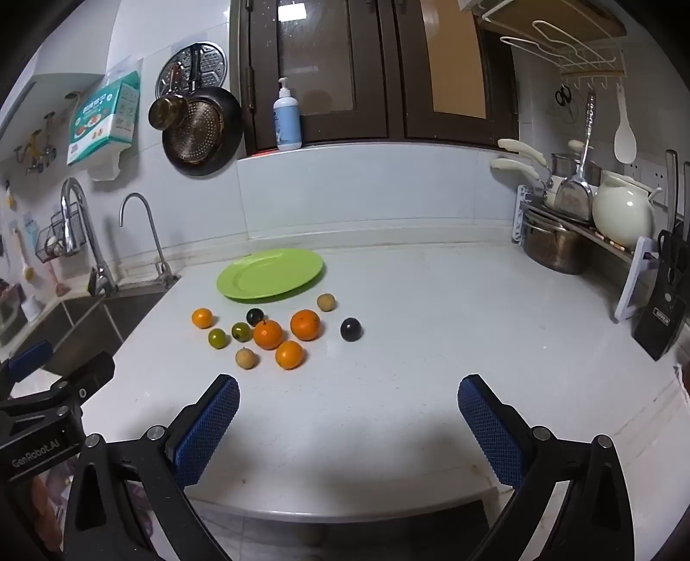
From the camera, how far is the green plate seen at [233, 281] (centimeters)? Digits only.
50.3
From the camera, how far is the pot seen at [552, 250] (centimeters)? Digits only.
47.2
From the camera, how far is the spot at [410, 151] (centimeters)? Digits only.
53.8
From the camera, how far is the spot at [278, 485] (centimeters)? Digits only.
18.0
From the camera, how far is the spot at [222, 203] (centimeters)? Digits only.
57.9
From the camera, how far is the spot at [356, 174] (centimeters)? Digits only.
56.4
